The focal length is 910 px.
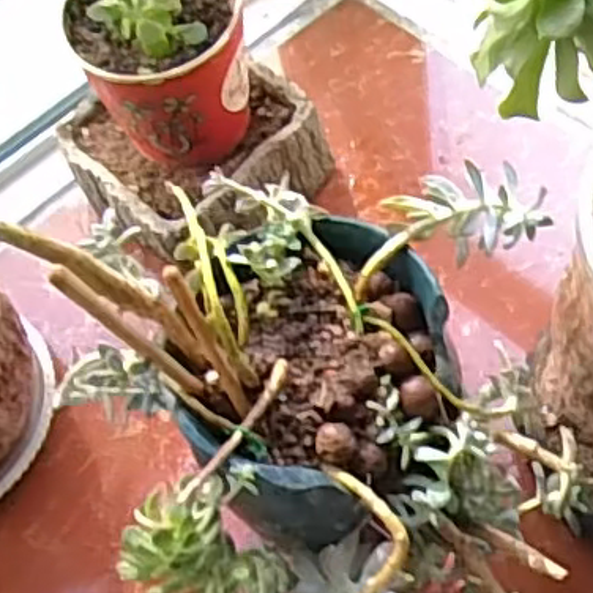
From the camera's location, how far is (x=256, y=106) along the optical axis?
773mm

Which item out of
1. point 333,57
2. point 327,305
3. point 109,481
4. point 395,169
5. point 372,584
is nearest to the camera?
point 372,584

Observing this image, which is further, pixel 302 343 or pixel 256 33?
pixel 256 33

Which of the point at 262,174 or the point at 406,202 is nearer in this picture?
the point at 406,202

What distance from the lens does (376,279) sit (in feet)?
1.515

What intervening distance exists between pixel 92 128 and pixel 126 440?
0.864 ft

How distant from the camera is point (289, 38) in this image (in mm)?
908

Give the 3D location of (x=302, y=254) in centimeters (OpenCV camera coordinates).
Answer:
(0.3, -2.1, 46.1)

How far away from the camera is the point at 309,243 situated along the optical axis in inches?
18.24

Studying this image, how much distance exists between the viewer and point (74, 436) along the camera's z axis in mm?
719

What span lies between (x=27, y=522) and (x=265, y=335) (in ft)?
1.114

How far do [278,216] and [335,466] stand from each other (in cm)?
12.9

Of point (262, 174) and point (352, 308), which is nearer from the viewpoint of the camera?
point (352, 308)

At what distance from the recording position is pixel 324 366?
17.52 inches

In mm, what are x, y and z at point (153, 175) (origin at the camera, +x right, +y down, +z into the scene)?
(-114, -98, 754)

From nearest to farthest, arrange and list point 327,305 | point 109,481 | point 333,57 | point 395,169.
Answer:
point 327,305 → point 109,481 → point 395,169 → point 333,57

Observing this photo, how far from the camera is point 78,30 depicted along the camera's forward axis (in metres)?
0.672

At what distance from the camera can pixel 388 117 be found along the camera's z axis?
0.837 meters

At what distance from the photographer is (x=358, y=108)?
0.848 m

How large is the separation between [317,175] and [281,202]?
0.317 metres

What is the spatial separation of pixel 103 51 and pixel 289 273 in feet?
0.980

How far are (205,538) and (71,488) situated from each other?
35.1cm

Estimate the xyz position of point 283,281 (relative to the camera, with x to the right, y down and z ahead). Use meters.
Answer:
(-0.006, -0.008, 0.460)
